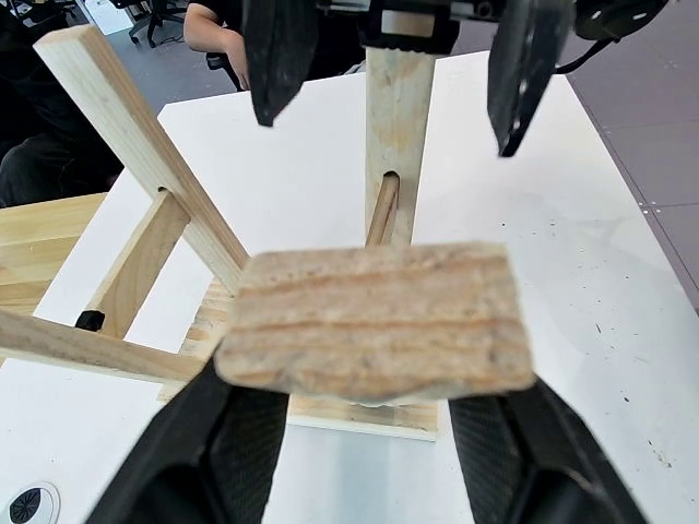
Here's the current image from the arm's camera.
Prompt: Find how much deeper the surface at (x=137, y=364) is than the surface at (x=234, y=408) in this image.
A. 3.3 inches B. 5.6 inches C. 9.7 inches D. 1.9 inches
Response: A.

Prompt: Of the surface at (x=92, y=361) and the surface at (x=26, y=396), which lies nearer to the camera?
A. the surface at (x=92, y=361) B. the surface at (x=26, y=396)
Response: A.

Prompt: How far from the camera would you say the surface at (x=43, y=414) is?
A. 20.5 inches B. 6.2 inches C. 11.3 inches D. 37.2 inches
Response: C.

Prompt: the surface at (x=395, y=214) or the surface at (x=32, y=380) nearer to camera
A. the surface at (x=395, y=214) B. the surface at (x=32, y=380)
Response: A.

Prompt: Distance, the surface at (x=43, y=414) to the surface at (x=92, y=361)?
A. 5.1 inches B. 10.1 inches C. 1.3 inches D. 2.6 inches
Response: B.

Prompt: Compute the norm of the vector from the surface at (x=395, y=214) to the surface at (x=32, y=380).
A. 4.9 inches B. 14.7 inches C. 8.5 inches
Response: B.

